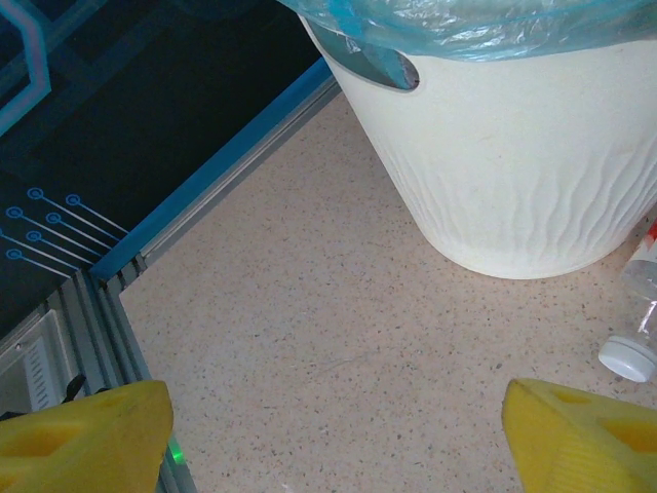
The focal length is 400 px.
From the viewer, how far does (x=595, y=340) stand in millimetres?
322

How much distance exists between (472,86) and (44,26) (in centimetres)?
47.6

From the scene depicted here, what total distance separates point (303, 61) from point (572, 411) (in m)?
0.637

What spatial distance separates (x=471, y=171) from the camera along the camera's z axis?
211 mm

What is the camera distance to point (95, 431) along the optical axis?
0.067 m

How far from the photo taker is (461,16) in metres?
0.124

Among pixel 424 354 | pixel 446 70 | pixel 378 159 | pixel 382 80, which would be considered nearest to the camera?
pixel 446 70

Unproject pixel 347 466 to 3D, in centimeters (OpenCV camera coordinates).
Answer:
(1.5, 19.0, 35.1)

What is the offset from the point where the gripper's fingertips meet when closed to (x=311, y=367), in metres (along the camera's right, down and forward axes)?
(-0.020, 0.082, 0.311)

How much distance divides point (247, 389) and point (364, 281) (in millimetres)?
166

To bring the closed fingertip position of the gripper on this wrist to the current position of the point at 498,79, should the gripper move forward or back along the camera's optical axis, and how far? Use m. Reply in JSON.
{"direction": "forward", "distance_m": 0.054}

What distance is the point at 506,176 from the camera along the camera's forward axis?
0.677 feet

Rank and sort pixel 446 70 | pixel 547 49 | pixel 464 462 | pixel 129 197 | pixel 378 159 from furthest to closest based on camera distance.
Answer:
pixel 129 197 > pixel 378 159 > pixel 464 462 > pixel 446 70 > pixel 547 49

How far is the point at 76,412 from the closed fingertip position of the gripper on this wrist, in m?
0.052

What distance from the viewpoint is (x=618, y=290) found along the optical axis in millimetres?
331

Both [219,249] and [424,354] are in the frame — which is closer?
[424,354]

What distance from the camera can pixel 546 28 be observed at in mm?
121

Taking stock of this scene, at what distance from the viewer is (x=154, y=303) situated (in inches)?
20.62

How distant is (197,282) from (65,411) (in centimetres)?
45.2

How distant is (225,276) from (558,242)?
364mm

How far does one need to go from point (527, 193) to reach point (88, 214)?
1.889 feet

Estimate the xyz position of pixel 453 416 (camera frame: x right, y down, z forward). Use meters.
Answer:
(0.104, 0.140, 0.337)

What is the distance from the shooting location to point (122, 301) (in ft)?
1.801

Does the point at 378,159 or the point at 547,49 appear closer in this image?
the point at 547,49

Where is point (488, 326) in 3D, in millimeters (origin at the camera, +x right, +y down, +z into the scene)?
(141, 67, 357)

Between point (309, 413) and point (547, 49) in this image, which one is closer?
point (547, 49)

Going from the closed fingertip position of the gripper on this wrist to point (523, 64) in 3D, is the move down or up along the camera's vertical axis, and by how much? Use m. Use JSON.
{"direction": "up", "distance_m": 0.099}
